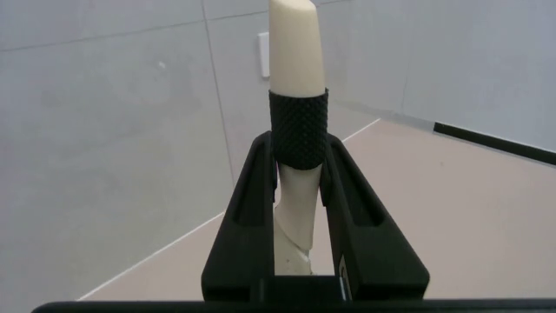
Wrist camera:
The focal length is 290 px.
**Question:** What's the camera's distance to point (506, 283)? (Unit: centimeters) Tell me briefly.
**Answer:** Point (506, 283) is at a depth of 48.1 cm.

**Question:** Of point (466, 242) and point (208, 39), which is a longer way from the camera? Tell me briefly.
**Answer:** Measured from the camera, the farther of point (466, 242) and point (208, 39) is point (466, 242).

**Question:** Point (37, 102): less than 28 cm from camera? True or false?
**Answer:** false

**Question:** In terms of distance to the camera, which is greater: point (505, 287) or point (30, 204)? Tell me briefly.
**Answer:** Of the pair point (505, 287) and point (30, 204), the one farther out is point (505, 287).

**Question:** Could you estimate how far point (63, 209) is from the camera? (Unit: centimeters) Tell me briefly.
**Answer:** The camera is separated from point (63, 209) by 43.5 cm.

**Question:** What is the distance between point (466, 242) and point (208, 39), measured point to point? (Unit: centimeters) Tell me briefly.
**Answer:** The direct distance between point (466, 242) and point (208, 39) works out to 60.8 cm.

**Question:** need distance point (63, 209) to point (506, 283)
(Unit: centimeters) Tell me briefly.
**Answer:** From point (63, 209) to point (506, 283) it is 72.3 cm.

